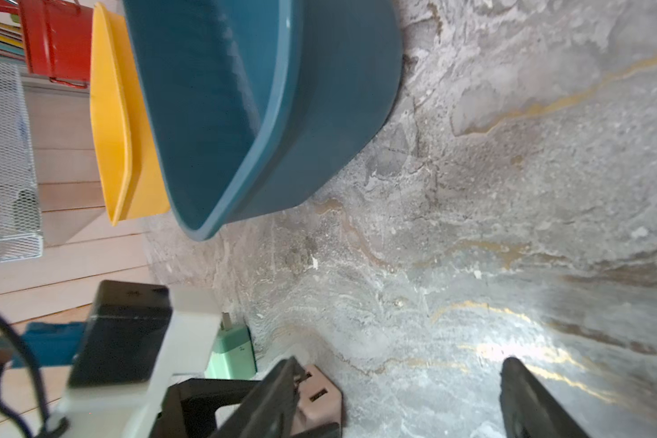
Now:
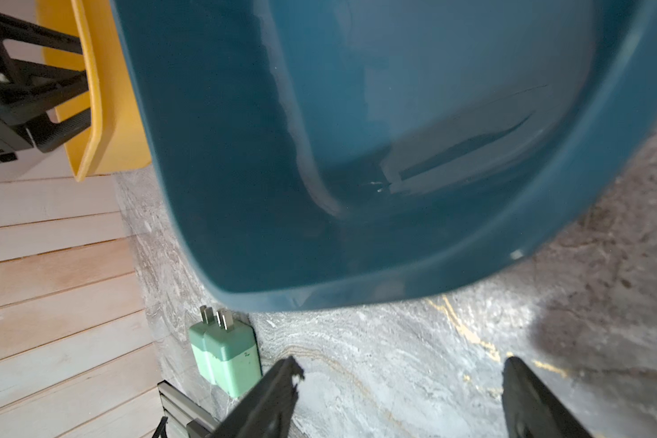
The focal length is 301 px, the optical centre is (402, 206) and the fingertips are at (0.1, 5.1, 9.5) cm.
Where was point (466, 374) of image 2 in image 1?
[379, 294]
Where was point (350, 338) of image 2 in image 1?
[311, 301]
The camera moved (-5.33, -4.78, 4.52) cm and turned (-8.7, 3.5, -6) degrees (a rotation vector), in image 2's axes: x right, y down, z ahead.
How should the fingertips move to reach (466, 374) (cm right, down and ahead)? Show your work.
In image 1: (379, 294)
Lens distortion: small
With the camera's turn undone = (379, 294) rotated by (8.7, -3.5, 6) degrees = (355, 243)
Parallax in y = 243 - 374 = -131 px
Pixels from centre = 243 - 206 = 37 px
Depth = (focal length * move down - pixels from centre * move ahead) / parallax = (301 * (-4.78) - 37 * 4.52) / (-131) = (-1438.78 - 167.24) / (-131) = -1606.02 / (-131) = 12.3 cm
Right of the camera: about 2.6 cm
Down from the camera: about 6.4 cm
From the fingertips = (right, down, depth) - fingertips = (2.6, 6.4, 12.3) - (0.1, 5.1, 9.5) = (2.5, 1.3, 2.8) cm
Between the fingers? no
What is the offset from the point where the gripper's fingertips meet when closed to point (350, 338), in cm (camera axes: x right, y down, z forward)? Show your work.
In image 1: (311, 301)
Lens distortion: small
With the camera's turn undone = (311, 301) rotated by (8.7, -3.5, 6) degrees = (287, 243)
Parallax in y = 243 - 338 = -95 px
Pixels from centre = 243 - 206 = 37 px
Depth = (focal length * move down - pixels from centre * move ahead) / parallax = (301 * (-4.78) - 37 * 4.52) / (-95) = (-1438.78 - 167.24) / (-95) = -1606.02 / (-95) = 16.9 cm
Right of the camera: about -3.0 cm
Down from the camera: about 6.9 cm
From the fingertips = (right, down, depth) - fingertips = (-3.0, 6.9, 16.9) - (0.1, 5.1, 9.5) = (-3.1, 1.8, 7.4) cm
Between the fingers? no
